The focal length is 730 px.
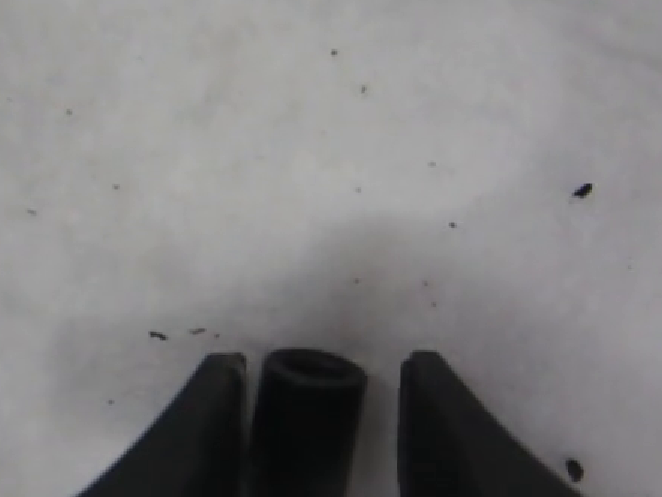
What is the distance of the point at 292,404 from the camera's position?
0.369 ft

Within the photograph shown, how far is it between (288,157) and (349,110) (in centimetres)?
1.3

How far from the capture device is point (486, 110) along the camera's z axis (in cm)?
12.4

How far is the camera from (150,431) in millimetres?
88

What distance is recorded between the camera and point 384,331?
12.8cm

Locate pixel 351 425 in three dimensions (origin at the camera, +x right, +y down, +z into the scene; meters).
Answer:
(0.003, 0.028, 0.117)

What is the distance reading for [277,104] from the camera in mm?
122

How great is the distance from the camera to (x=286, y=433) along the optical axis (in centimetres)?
11.3

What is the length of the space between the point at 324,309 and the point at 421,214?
2.4cm

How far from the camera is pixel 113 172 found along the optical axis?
0.123 m

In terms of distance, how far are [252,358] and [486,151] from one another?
0.054 m

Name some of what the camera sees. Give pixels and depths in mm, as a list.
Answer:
- black sleeve [303,460]: 113 mm

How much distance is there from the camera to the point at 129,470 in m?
0.080

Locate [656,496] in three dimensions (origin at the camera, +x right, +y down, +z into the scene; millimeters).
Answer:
(58, 44, 134)

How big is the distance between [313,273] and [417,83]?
0.122ft
